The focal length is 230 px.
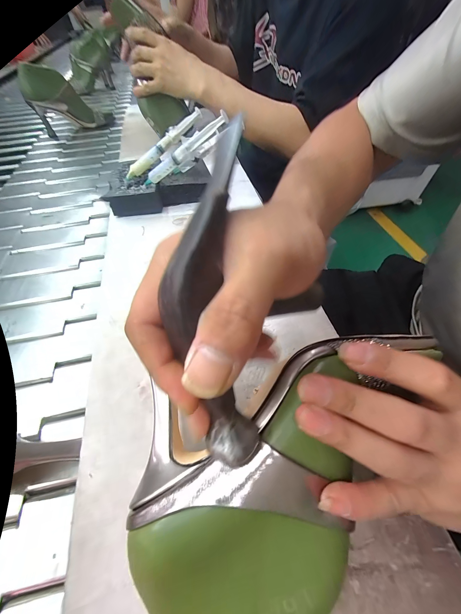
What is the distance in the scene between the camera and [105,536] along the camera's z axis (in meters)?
0.156

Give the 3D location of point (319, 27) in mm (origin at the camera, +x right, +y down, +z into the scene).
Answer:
(167, -526, 439)

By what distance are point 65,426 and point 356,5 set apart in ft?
2.487

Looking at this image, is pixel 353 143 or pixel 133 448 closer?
pixel 133 448

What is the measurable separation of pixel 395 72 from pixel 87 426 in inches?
16.78

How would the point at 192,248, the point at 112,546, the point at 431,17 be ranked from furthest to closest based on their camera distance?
the point at 431,17 > the point at 112,546 > the point at 192,248

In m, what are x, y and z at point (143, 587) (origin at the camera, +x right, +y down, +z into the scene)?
(-0.045, 0.145, 0.120)

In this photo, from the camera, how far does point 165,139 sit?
0.373m

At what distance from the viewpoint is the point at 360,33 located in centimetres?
40.2

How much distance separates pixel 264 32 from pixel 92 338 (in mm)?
828

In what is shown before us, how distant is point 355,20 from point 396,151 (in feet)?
1.169

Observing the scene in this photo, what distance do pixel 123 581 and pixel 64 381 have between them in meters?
0.203

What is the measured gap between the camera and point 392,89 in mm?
220

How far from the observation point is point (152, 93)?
0.491 meters

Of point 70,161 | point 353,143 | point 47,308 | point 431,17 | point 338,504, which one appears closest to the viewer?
point 338,504

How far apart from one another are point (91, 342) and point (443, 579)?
0.366m

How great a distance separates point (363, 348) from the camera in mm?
132

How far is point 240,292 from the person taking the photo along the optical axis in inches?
3.54

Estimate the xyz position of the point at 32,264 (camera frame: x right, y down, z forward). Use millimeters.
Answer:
(-332, -71, 392)

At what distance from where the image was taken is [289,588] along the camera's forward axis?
0.385 feet

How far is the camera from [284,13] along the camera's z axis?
1.697 feet

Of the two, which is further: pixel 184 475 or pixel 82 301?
pixel 82 301

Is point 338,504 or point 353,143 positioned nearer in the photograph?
point 338,504
